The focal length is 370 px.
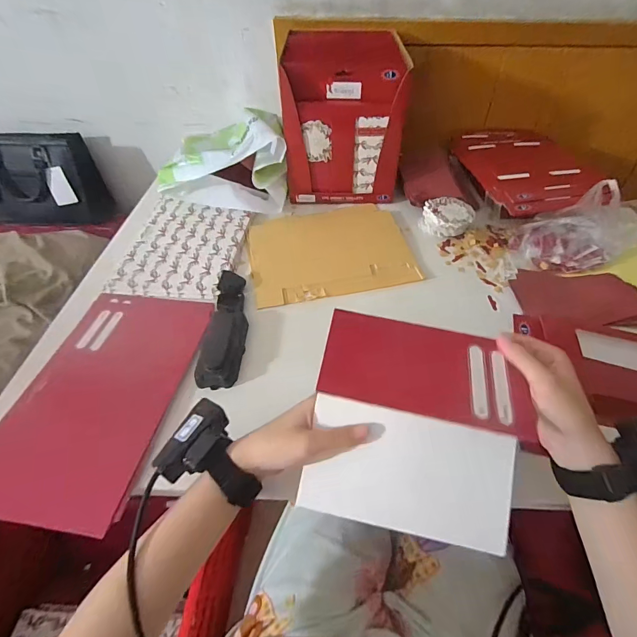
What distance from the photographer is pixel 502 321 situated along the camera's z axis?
1.672 ft

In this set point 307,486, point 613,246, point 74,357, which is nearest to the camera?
point 307,486

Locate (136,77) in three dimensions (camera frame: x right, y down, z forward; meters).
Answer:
(-0.397, -0.535, 0.793)

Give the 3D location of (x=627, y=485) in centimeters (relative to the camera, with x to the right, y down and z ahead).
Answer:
(23.9, 12.6, 28.6)

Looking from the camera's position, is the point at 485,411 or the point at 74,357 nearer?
the point at 485,411

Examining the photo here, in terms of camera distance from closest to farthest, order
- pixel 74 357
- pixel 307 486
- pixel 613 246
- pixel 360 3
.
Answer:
pixel 307 486
pixel 74 357
pixel 613 246
pixel 360 3

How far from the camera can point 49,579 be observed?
2.448 ft

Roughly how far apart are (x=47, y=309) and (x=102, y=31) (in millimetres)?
575

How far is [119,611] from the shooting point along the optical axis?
1.079 feet

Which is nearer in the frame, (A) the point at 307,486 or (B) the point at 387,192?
(A) the point at 307,486

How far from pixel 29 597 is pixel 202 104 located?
985 mm

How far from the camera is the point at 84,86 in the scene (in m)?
0.82

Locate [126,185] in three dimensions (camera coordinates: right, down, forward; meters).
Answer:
(-0.486, -0.348, 0.950)

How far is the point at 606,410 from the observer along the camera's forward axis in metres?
0.43

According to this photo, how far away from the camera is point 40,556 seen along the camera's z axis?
72.8 centimetres

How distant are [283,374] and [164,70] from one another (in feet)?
2.39

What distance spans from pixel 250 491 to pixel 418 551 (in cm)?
23.6

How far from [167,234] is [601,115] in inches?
44.33

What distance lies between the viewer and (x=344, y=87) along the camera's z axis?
55.8 centimetres

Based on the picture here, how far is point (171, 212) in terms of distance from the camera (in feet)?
2.27

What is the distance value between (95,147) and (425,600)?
1.08m

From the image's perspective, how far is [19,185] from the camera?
86.6 centimetres

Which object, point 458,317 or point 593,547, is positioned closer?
point 593,547
